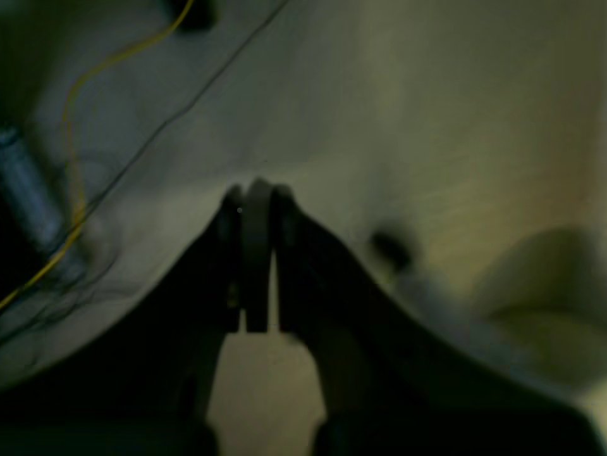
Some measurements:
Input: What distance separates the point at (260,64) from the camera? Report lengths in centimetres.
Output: 26.4cm
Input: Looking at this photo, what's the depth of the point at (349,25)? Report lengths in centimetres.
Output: 25.9cm
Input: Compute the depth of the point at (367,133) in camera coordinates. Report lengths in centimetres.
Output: 28.8cm
